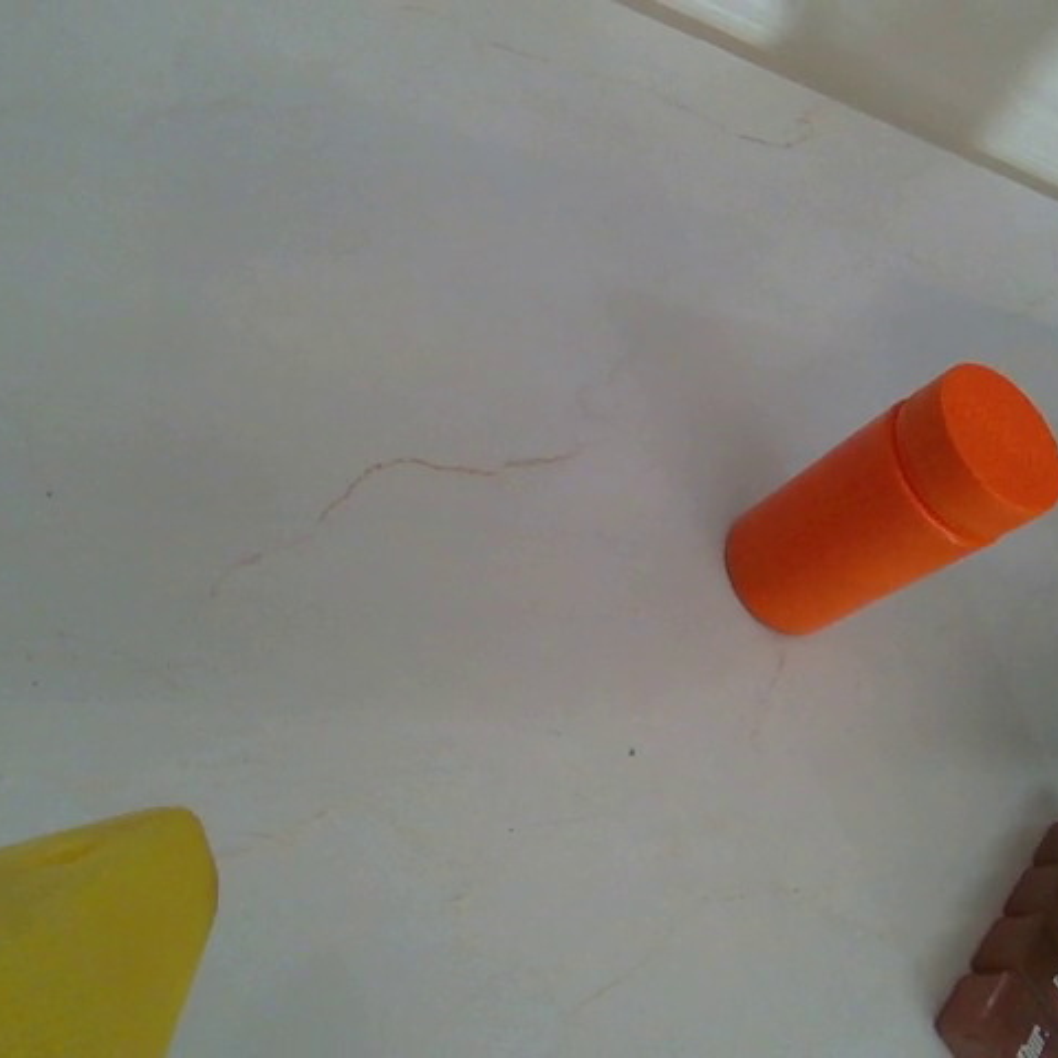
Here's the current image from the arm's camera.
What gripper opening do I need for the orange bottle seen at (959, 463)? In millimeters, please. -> Around 48 mm across.
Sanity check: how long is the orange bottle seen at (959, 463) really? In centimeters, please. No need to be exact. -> Around 12 cm long.
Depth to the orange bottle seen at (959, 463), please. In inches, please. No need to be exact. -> Looks like 9 in.
